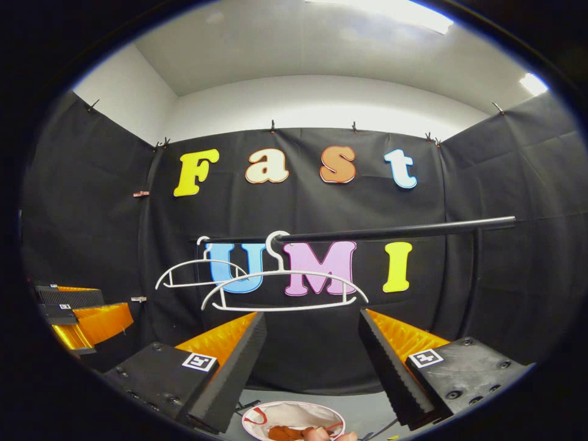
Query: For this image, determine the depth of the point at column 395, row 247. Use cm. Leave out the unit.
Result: 91.8
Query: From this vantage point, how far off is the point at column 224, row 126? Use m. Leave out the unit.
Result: 1.126
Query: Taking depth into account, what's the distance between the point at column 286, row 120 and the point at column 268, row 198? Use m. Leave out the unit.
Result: 0.687
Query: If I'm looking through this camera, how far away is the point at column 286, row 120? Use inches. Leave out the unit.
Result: 46.7
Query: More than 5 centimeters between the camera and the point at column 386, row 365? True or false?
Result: True.
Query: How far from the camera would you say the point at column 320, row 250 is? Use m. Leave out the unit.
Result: 0.912
